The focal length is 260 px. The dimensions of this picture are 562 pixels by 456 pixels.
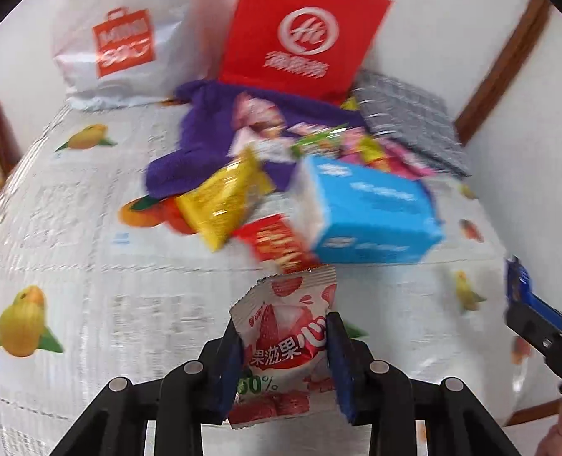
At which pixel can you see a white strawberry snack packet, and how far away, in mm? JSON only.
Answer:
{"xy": [286, 339], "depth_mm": 104}

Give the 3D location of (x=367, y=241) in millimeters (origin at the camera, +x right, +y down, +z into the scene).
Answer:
(78, 11, 224)

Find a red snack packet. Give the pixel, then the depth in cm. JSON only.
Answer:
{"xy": [276, 243], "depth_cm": 21.2}

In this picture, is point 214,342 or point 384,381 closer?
point 384,381

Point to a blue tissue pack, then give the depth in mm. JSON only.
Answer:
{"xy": [373, 214], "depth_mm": 215}

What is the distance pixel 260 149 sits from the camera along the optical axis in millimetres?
272

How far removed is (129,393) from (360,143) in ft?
1.035

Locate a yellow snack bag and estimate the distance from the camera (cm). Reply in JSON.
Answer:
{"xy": [223, 198], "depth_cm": 20.9}

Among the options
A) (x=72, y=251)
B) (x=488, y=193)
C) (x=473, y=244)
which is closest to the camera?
(x=72, y=251)

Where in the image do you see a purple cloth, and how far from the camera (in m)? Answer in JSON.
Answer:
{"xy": [194, 160], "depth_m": 0.228}

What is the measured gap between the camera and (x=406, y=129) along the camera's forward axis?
418mm

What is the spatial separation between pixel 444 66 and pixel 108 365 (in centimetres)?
83.0

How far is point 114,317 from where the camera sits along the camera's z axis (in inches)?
5.96

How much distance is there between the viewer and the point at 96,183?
217 millimetres

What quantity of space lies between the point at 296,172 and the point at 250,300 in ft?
0.594

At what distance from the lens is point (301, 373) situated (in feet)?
0.317

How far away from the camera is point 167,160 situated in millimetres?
223

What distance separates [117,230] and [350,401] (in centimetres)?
21.9

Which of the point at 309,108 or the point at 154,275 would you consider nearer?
the point at 154,275

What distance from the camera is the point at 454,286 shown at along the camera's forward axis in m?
0.279

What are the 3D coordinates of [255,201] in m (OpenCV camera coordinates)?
(-0.024, -0.025, 0.241)

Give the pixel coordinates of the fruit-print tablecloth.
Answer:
[59, 235]

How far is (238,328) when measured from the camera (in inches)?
3.80
